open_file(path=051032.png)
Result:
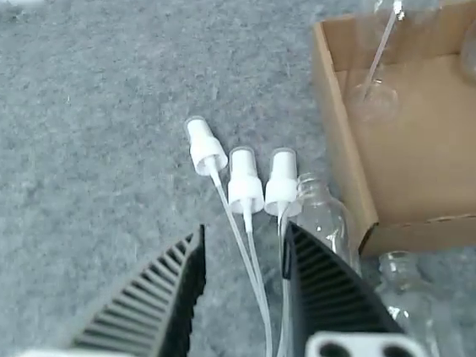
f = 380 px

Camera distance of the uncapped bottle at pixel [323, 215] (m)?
The depth is 0.245 metres.
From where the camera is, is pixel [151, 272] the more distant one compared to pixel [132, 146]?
Nope
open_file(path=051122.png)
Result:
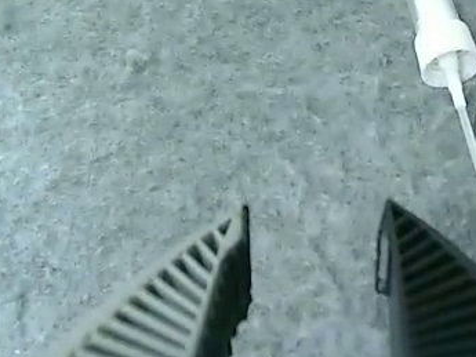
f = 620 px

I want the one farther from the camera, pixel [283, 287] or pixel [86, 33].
Farther: pixel [86, 33]
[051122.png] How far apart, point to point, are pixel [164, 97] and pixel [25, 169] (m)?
About 0.068 metres, straight-line.
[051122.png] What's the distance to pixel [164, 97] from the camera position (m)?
About 0.287 metres from the camera.
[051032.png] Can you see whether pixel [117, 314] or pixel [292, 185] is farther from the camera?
Farther: pixel [292, 185]
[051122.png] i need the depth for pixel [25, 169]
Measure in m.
0.291 metres from the camera.
